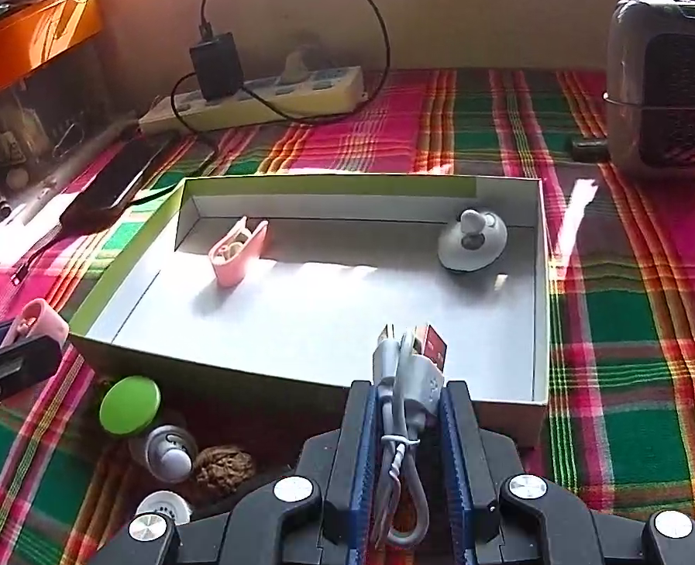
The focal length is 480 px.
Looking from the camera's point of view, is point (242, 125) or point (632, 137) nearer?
point (632, 137)

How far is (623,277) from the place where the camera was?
0.760ft

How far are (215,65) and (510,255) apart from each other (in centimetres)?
38.1

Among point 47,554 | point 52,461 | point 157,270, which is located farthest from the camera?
point 157,270

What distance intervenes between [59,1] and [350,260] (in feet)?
1.683

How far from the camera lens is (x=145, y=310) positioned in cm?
28.2

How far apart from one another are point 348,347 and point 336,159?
0.649 feet

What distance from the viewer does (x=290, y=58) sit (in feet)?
1.554

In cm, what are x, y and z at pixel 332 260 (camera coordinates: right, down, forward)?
(-0.9, -1.3, 28.3)

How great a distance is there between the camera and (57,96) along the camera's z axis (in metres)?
0.513

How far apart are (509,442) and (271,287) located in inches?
7.93

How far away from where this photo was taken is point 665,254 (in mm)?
237

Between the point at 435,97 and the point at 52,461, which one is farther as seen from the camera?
the point at 435,97

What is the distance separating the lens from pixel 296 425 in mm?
206

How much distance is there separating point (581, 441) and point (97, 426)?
0.783ft

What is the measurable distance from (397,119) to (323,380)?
283 millimetres

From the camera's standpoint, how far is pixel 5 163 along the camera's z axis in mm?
520

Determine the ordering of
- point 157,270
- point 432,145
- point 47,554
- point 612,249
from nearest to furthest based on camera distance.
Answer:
point 47,554, point 612,249, point 157,270, point 432,145

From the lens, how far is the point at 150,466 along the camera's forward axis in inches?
7.31

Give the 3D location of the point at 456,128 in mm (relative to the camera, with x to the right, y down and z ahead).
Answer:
(93, -135, 393)

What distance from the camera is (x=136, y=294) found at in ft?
0.941

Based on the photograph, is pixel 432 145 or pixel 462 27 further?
pixel 462 27

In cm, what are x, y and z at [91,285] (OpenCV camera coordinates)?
(-19.3, 0.3, 32.0)
